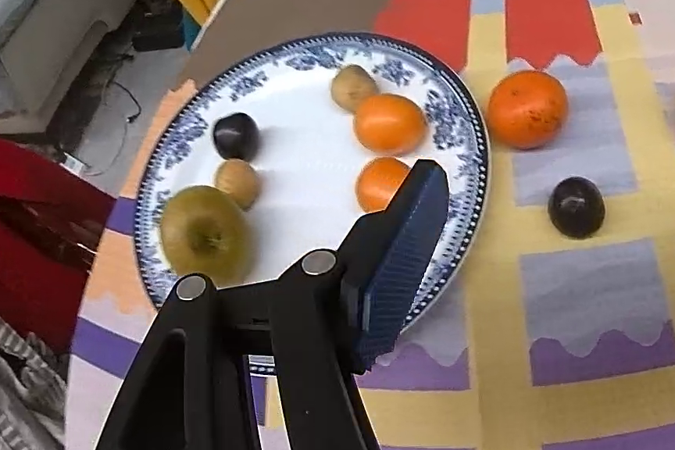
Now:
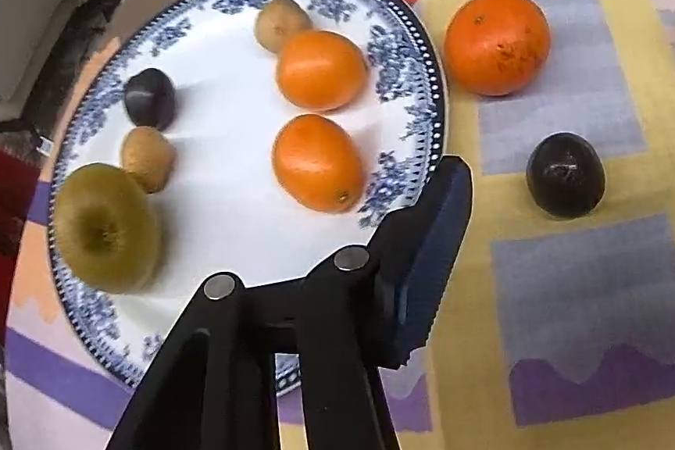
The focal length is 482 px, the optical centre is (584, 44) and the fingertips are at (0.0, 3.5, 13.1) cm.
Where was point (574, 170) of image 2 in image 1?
[582, 203]
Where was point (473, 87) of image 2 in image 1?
[509, 141]
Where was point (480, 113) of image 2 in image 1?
[513, 160]
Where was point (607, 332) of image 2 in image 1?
[603, 321]
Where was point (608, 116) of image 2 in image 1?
[610, 165]
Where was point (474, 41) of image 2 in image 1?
[511, 107]
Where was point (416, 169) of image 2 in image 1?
[466, 199]
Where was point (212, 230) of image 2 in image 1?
[298, 243]
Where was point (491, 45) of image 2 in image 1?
[523, 111]
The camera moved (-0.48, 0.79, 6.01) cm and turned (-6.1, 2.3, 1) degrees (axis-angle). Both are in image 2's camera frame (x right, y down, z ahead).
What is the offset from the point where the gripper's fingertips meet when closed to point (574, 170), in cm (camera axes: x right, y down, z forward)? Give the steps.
Match in image 1: (582, 203)
Lens distortion: too large to triangulate
Estimated depth ≈ 14.4 cm
Right of the camera = (x − centre x) × depth ÷ focal length = (574 − 584) × 14.4 ÷ 482 = -0.3 cm
Down from the camera = (y − centre y) × depth ÷ focal length = (170 − 44) × 14.4 ÷ 482 = 3.8 cm
Offset = (right, down, depth) − fingertips = (-0.3, 3.8, 14.4) − (0.0, 3.5, 13.1) = (-0.3, 0.3, 1.3) cm
Between the fingers? maybe
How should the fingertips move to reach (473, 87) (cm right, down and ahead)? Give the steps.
Match in image 1: (509, 141)
Lens distortion: small
Without the rotation = (509, 141) rotated by (6.1, -2.3, -1) degrees = (492, 90)
Disparity in x = 492 − 473 = 19 px
Pixels from centre = 492 − 584 = -92 px
Depth = (focal length × move right − pixels from centre × move ahead) ÷ disparity = (482 × (-0.48) − (-92) × 6.01) ÷ 19 = (-231.36 − (-552.92)) ÷ 19 = 321.56 ÷ 19 = 16.9 cm
Right of the camera = (x − centre x) × depth ÷ focal length = (473 − 584) × 16.9 ÷ 482 = -3.9 cm
Down from the camera = (y − centre y) × depth ÷ focal length = (87 − 44) × 16.9 ÷ 482 = 1.5 cm
Offset = (right, down, depth) − fingertips = (-3.9, 1.5, 16.9) − (0.0, 3.5, 13.1) = (-3.9, -2.0, 3.8) cm
Between the fingers? no
